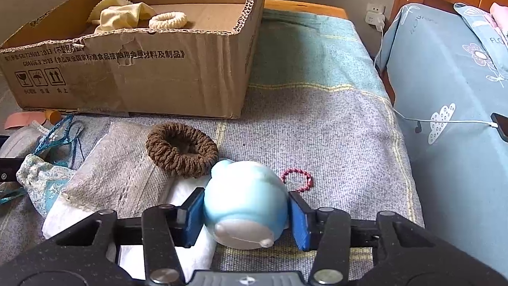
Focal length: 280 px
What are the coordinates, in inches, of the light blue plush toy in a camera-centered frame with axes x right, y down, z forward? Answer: (0.0, 1.1, 4.6)
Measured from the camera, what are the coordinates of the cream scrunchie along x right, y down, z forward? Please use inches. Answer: (-3.5, -5.3, 11.9)
